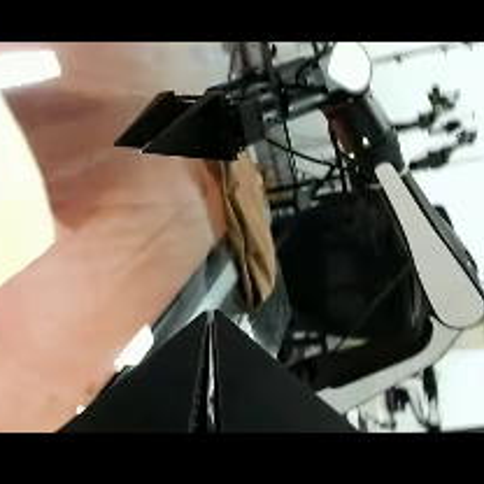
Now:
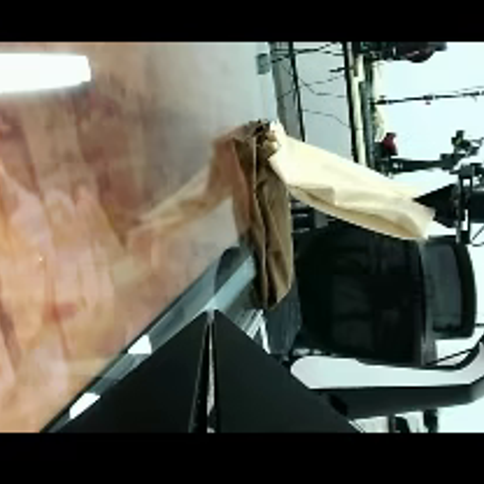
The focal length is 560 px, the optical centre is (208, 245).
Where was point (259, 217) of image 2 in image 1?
[235, 221]
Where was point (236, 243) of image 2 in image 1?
[213, 252]
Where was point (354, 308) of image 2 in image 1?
[344, 286]
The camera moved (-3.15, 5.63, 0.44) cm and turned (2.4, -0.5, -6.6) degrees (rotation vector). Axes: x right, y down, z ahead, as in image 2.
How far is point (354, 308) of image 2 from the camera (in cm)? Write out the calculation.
In image 1: (344, 286)
Lens distortion: small
Corrected for the turn = (344, 286) rotated by (-2.4, 0.5, 6.6) degrees = (343, 326)
Shift in y = 326 - 308 = 18 px
Pixels from centre = 326 - 245 = 81 px
Depth = (focal length × move down - pixels from centre × move ahead) / shift = (560 × 5.63 - 81 × 0.44) / 18 = (3152.8 - 35.64) / 18 = 3117.16 / 18 = 173.2 cm
